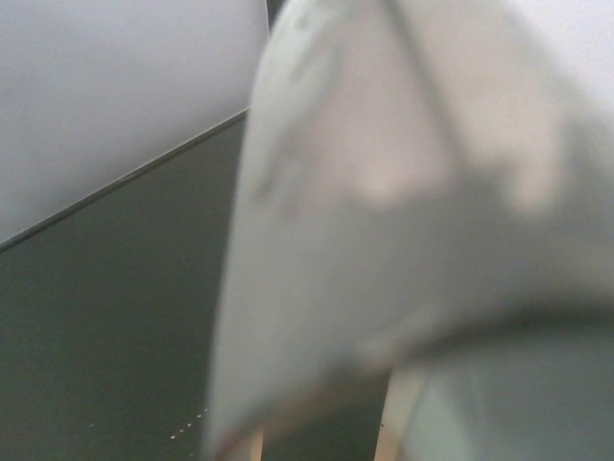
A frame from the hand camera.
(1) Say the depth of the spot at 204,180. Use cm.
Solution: 45.1
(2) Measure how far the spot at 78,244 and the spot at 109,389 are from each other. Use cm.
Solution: 15.8
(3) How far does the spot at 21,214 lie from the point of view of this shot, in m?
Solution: 0.447
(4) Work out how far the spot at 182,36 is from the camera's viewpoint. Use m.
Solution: 0.493
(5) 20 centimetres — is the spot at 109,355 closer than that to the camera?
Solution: Nope.
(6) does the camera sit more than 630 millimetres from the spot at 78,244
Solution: Nope.
